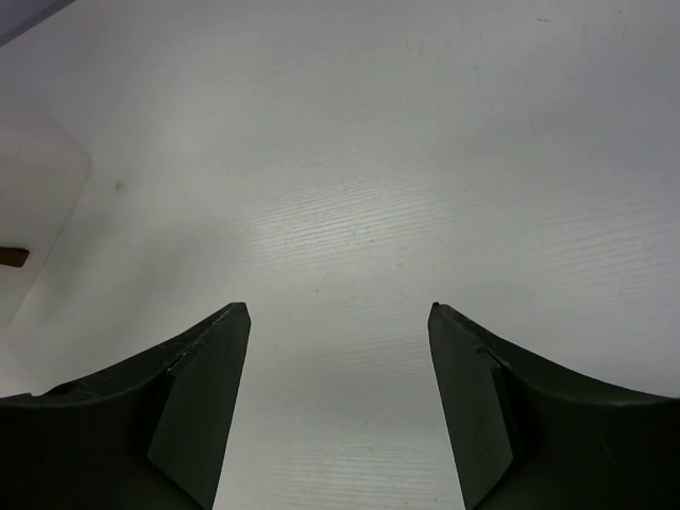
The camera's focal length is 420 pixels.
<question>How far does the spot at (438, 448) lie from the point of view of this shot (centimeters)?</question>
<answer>Maybe 30.7 centimeters.</answer>
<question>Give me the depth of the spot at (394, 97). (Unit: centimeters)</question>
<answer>Roughly 33.8 centimeters.</answer>
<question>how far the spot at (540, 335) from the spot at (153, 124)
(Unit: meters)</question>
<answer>Close to 0.421 meters.</answer>
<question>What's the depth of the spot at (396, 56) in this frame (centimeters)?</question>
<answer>The spot at (396, 56) sits about 33.9 centimeters away.</answer>
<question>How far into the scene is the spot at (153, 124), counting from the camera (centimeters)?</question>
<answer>44.7 centimeters or so.</answer>
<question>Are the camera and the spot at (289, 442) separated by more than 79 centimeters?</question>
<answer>No.</answer>
